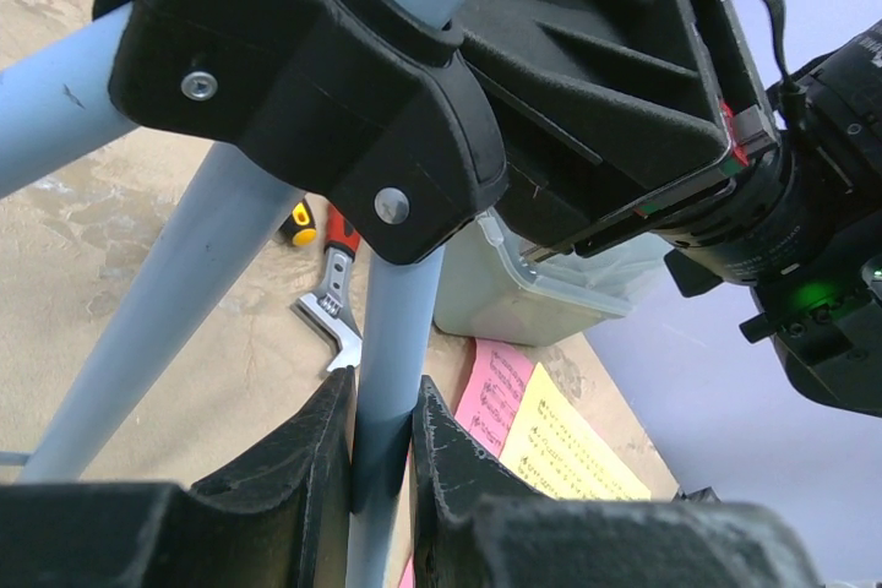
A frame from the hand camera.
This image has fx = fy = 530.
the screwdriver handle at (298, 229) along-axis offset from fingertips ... 24.1 centimetres
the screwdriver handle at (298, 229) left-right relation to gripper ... left
